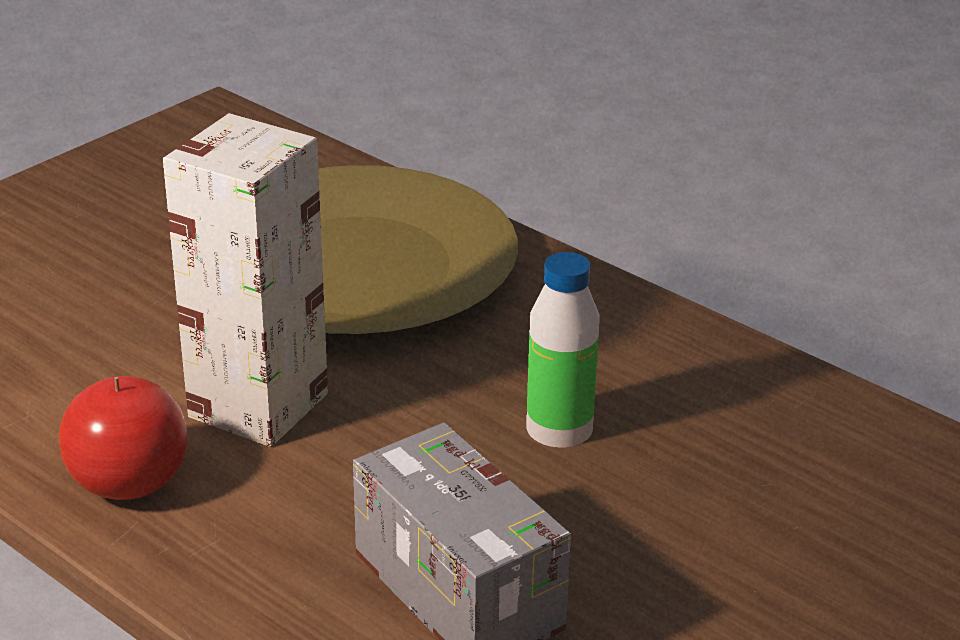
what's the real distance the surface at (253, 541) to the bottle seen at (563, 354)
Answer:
The distance is about 23.8 cm.
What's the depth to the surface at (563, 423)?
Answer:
Depth: 120.5 cm.
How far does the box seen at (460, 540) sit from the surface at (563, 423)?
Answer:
~20.8 cm
